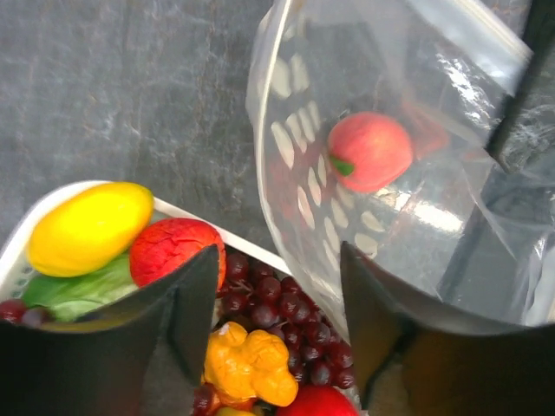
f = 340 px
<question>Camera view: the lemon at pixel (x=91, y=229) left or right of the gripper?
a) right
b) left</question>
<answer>b</answer>
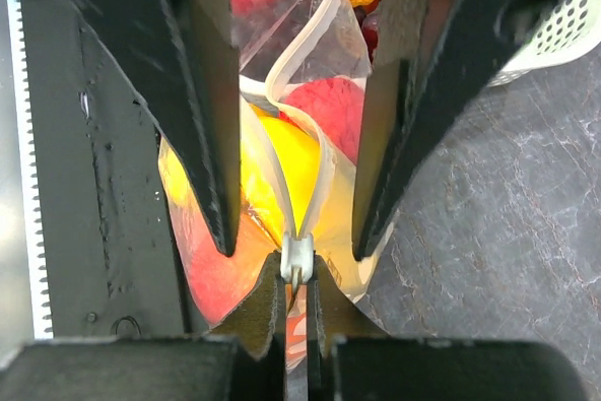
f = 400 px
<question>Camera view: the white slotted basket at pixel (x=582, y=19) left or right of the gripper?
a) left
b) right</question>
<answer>b</answer>
